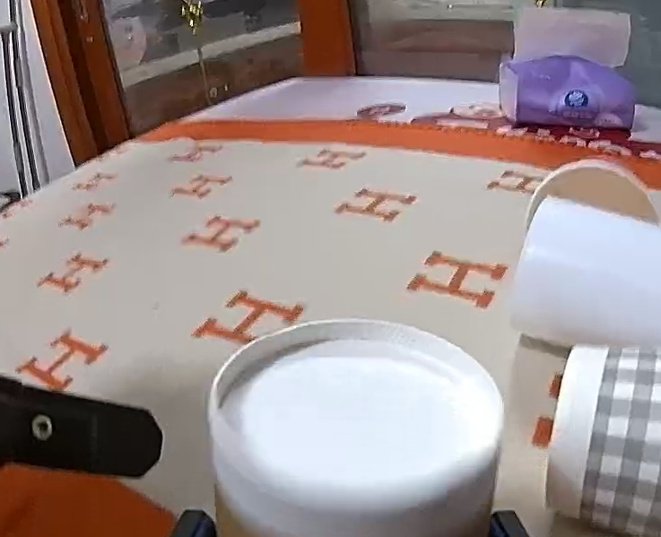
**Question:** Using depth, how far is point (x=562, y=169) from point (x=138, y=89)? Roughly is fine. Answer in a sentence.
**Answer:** The direct distance between point (x=562, y=169) and point (x=138, y=89) works out to 49 inches.

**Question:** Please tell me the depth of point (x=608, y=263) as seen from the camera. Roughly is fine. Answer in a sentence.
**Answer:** The range from the camera to point (x=608, y=263) is 8 inches.

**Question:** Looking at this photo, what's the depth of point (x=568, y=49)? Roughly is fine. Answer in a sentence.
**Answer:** In this image, the depth of point (x=568, y=49) is roughly 20 inches.

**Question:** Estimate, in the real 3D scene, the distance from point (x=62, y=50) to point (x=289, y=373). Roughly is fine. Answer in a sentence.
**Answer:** Point (x=289, y=373) lies at a distance from point (x=62, y=50) of about 55 inches.

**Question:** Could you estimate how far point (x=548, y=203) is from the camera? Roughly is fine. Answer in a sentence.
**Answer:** Along the camera's viewing axis, point (x=548, y=203) is 9 inches out.

